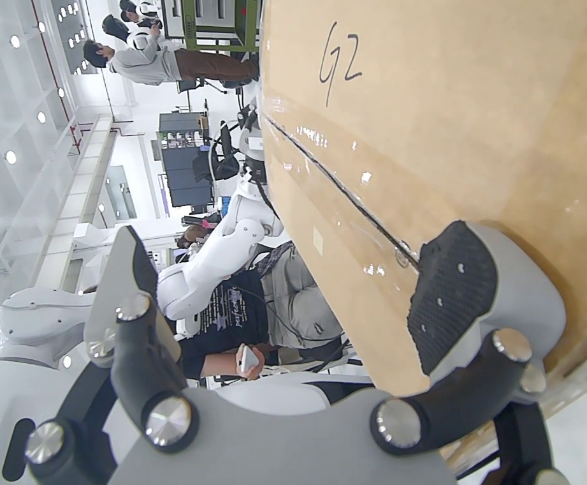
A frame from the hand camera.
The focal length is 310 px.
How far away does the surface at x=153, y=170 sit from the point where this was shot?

5.97 m

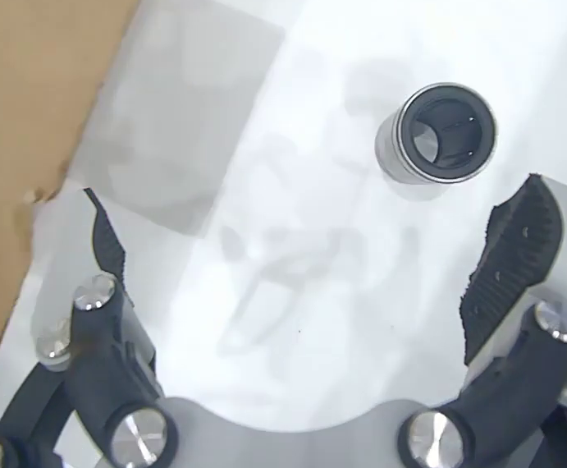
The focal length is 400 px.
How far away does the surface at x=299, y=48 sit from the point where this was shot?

0.25 m

